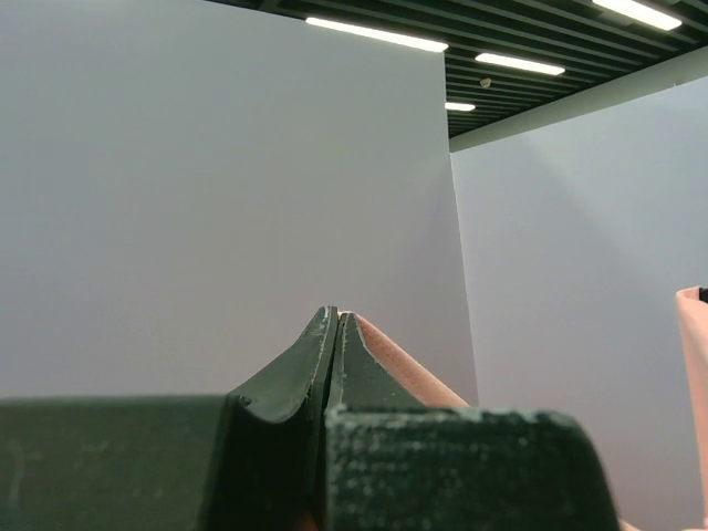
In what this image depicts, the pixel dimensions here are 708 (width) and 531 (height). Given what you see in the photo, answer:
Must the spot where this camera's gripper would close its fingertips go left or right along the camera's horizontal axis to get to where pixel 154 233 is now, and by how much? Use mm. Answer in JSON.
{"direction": "left", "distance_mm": 331}

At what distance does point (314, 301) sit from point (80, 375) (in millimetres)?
434

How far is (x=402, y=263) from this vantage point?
3.409ft

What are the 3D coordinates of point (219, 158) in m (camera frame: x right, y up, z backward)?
(-0.241, 0.204, -0.792)

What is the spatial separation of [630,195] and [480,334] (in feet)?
1.66

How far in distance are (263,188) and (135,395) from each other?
433mm

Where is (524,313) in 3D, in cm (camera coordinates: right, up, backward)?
(41.6, -10.4, -104.3)

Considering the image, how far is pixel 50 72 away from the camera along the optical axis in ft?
2.13

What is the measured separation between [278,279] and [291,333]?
11.5 cm

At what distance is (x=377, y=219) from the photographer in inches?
39.12

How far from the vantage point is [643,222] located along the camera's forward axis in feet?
2.64

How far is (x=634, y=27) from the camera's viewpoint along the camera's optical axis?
11.125 feet

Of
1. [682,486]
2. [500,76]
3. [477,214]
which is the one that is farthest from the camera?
[500,76]

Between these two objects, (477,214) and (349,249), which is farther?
(477,214)

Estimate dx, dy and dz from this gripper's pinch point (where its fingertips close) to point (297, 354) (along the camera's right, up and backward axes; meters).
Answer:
(-0.008, -0.002, 0.048)

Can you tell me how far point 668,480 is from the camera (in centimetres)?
83.2

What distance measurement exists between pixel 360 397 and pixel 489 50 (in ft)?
12.47

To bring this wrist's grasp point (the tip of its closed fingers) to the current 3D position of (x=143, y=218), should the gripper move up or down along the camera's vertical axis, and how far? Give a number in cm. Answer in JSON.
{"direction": "up", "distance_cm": 10.5}

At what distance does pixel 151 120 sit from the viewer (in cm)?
72.8

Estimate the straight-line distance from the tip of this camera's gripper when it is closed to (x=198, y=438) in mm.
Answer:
118

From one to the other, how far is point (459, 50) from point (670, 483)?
3.15 m

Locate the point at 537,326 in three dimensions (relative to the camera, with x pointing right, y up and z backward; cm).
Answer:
(43.7, -13.3, -102.3)

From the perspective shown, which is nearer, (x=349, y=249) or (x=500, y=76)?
(x=349, y=249)

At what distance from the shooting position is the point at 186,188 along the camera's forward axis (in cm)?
76.3

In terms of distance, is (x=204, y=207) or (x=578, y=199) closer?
(x=204, y=207)

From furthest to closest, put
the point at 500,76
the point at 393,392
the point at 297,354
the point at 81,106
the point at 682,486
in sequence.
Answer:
the point at 500,76 > the point at 682,486 > the point at 81,106 > the point at 297,354 > the point at 393,392

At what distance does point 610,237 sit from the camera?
33.77 inches
